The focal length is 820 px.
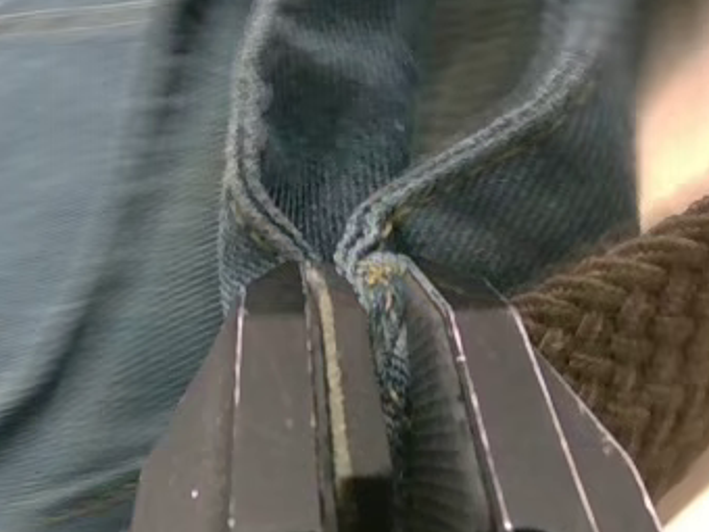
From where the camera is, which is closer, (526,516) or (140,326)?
(526,516)

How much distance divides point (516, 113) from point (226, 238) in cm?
4.2

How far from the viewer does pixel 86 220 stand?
0.529ft

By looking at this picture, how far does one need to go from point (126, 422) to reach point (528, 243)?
72 mm

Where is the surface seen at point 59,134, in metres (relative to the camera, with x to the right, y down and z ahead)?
(-0.066, -0.030, 0.181)

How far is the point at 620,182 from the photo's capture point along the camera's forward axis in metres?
0.112

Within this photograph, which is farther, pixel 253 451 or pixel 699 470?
pixel 699 470

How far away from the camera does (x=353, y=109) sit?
118mm

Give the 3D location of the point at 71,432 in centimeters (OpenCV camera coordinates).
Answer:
(-4.8, 2.8, 13.5)

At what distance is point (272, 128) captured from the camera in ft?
0.368

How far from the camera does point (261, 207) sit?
0.345 feet

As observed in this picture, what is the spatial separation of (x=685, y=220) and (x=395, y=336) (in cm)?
3.7

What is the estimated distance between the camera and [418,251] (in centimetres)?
10.0

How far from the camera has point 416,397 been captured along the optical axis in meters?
0.072

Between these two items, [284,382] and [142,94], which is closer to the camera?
[284,382]

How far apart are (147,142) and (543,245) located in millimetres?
95

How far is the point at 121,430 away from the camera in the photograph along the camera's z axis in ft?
0.434

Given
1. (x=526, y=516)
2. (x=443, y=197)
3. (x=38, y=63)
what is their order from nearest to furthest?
(x=526, y=516)
(x=443, y=197)
(x=38, y=63)

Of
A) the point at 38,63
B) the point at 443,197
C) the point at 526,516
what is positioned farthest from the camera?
the point at 38,63

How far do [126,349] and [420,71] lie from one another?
0.068 m

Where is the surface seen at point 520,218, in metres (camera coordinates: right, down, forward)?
(0.021, -0.006, 0.105)

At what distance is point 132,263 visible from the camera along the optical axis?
151 mm
